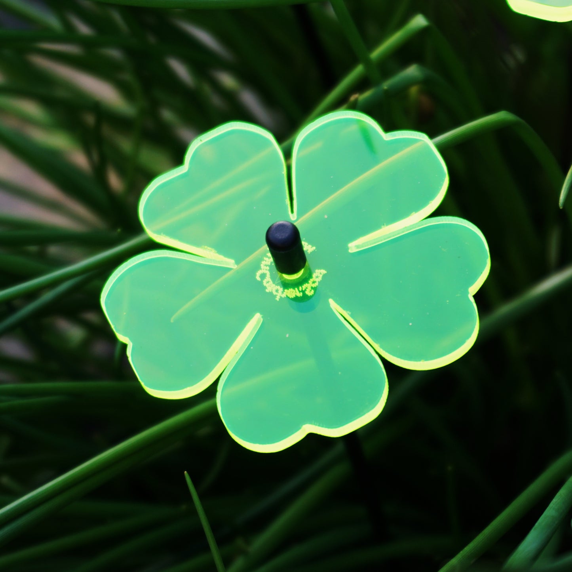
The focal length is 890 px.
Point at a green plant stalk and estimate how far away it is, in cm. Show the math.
Position in the image: (360, 70)
Opposite edges: (282, 146), (424, 16)
Apparent size = sqrt((424 - 282)**2 + (146 - 16)**2) = 193 px
Real size ~ 4.7 cm
Distance = focal length * real size / apparent size = 890 * 4.7 / 193 = 21.7 cm
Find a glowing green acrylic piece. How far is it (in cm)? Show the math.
Position in the image: (313, 309)
Opposite edges: (119, 337), (474, 226)
Apparent size = sqrt((474 - 119)**2 + (337 - 226)**2) = 372 px
Real size ~ 7.7 cm
Distance = focal length * real size / apparent size = 890 * 7.7 / 372 = 18.4 cm
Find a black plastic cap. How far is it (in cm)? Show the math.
Position in the image: (286, 247)
Opposite edges: (278, 221), (294, 273)
Apparent size = sqrt((294 - 278)**2 + (273 - 221)**2) = 54 px
Real size ~ 1.0 cm
Distance = focal length * real size / apparent size = 890 * 1.0 / 54 = 16.5 cm
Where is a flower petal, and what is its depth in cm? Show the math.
Position in the image: (301, 379)
Opposite edges: (222, 419), (368, 344)
Apparent size = sqrt((368 - 222)**2 + (419 - 344)**2) = 164 px
Real size ~ 3.3 cm
Distance = focal length * real size / apparent size = 890 * 3.3 / 164 = 17.9 cm
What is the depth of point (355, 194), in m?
0.190
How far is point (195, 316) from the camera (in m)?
0.186
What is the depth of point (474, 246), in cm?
18.0
